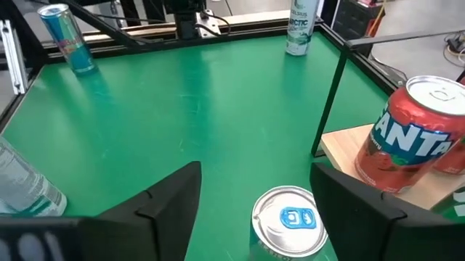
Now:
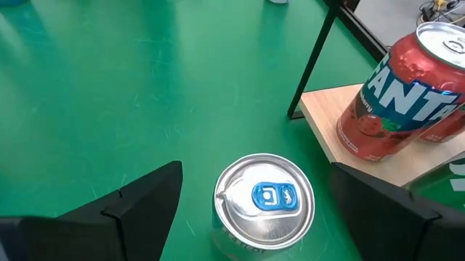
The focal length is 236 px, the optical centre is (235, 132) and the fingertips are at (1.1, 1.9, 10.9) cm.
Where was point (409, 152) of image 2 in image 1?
[428, 184]
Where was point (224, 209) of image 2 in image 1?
[259, 227]
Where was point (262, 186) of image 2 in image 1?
[287, 210]
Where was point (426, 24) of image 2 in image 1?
[413, 78]
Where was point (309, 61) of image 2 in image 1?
[326, 107]
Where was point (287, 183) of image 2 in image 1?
[306, 208]
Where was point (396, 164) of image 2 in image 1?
[416, 195]
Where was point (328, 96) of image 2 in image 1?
[346, 136]
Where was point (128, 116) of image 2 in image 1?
[175, 159]
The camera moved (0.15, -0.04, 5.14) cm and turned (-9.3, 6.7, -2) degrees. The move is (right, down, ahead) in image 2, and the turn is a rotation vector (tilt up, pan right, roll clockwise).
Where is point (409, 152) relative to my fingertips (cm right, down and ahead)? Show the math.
Match in image 1: (428, 184)
Lens distortion: small
Without the rotation = (428, 184) rotated by (9.3, -6.7, 2) degrees = (381, 148)
Parallax in x = 381 - 409 = -28 px
Pixels from centre = 381 - 235 = 146 px
Depth = (focal length · move right - pixels from centre · move ahead) / parallax = (236 · 0.15 - 146 · 5.14) / (-28) = (35.4 - 750.44) / (-28) = -715.04 / (-28) = 25.5 cm
Right of the camera ≈ 19.1 cm
Down from the camera ≈ 2.2 cm
From the fingertips = (right, down, depth) - fingertips = (19.1, 2.2, 25.5) - (1.1, 1.9, 10.9) = (18.0, 0.3, 14.6) cm
Between the fingers? no
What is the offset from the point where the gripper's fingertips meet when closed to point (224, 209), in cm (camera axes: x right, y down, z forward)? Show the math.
Match in image 1: (259, 227)
Lens distortion: small
Without the rotation = (259, 227) rotated by (9.3, -6.7, 2) degrees = (228, 185)
Parallax in y = 185 - 209 = -24 px
Pixels from centre = 185 - 132 = 53 px
Depth = (focal length · move down - pixels from centre · move ahead) / parallax = (236 · (-0.04) - 53 · 5.14) / (-24) = (-9.44 - 272.42) / (-24) = -281.86 / (-24) = 11.7 cm
Right of the camera = (x - centre x) · depth / focal length = (224 - 235) · 11.7 / 236 = -0.5 cm
Down from the camera = (y - centre y) · depth / focal length = (209 - 132) · 11.7 / 236 = 3.8 cm
From the fingertips = (right, down, depth) - fingertips = (-0.5, 3.8, 11.7) - (1.1, 1.9, 10.9) = (-1.6, 1.9, 0.8) cm
Between the fingers? no
